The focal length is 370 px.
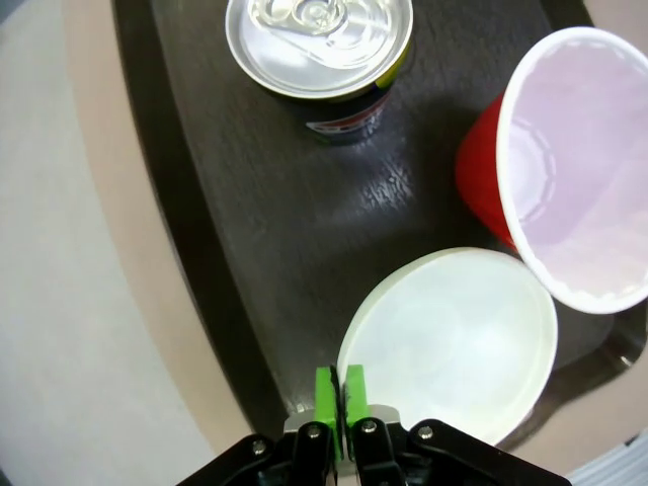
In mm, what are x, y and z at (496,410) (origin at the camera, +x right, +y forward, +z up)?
(88, 161, -83)

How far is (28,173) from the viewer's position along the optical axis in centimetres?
22.2

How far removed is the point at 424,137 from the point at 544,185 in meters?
0.081

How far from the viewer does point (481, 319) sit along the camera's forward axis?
16.1cm

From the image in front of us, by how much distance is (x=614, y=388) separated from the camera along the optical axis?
22.1cm

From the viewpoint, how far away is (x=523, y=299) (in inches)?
6.03

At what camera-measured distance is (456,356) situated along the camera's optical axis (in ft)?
0.546

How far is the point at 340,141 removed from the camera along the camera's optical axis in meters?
0.182

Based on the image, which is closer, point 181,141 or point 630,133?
point 630,133

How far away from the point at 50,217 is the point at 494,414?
324mm

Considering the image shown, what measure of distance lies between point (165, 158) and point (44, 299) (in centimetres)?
17.5

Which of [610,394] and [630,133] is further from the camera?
[610,394]

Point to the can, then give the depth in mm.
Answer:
[319, 46], 85 mm

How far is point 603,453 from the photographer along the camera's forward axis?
0.233 metres

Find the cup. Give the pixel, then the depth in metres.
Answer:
(577, 172), 0.164 metres

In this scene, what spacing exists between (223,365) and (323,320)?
0.066 metres

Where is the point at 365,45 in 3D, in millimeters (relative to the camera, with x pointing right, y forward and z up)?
(11, 84, 52)

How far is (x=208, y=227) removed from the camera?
8.37 inches

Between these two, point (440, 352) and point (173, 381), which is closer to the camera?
point (440, 352)

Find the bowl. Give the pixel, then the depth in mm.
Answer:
[451, 345], 166 mm
